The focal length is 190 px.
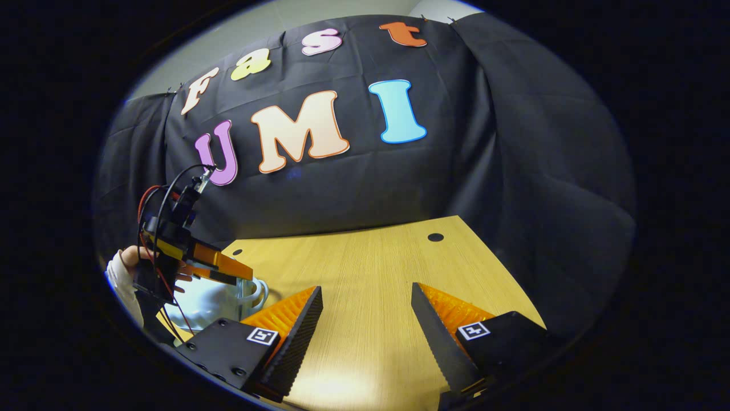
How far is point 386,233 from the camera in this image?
0.653 metres

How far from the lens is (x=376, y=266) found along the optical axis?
19.40 inches

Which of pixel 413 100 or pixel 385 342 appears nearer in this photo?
pixel 385 342

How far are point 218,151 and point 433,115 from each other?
34.47 inches

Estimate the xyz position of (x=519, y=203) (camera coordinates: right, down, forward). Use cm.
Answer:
(59.6, -3.5, 50.4)

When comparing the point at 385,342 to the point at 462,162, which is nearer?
the point at 385,342

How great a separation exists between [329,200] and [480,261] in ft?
1.801

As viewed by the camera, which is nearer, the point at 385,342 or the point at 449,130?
the point at 385,342

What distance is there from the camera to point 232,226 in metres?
0.713

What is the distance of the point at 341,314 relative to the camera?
34.3 cm

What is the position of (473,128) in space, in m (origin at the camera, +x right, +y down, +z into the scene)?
(0.421, -0.361, 0.539)

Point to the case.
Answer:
(211, 299)

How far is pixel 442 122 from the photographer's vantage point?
1.787ft

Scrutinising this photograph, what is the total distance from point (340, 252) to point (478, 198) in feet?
1.933

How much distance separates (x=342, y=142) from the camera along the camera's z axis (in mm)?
582

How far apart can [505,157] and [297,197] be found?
2.729 feet

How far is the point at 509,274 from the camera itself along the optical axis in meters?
0.324

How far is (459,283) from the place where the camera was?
36.1cm
